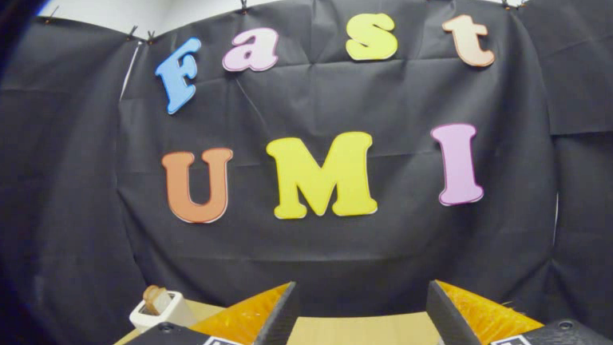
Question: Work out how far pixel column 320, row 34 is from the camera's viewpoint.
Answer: 0.749m

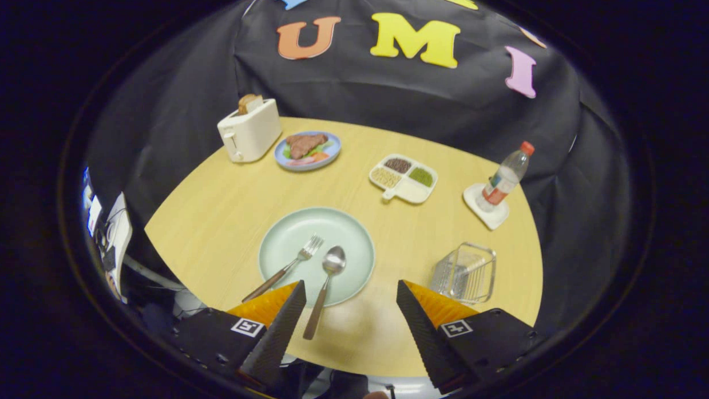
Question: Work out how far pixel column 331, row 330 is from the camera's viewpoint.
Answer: 0.210m

